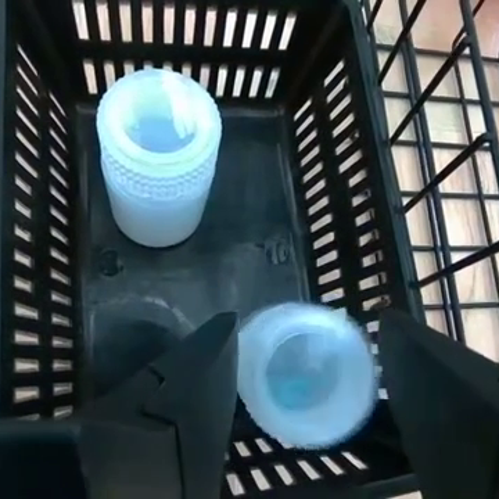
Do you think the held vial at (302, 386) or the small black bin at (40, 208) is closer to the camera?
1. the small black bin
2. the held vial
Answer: 2. the held vial
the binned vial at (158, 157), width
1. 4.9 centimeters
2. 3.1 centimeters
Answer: 2. 3.1 centimeters
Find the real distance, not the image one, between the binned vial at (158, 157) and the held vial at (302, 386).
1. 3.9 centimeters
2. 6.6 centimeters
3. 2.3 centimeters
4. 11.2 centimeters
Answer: 2. 6.6 centimeters
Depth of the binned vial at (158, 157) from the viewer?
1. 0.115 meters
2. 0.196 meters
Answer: 1. 0.115 meters
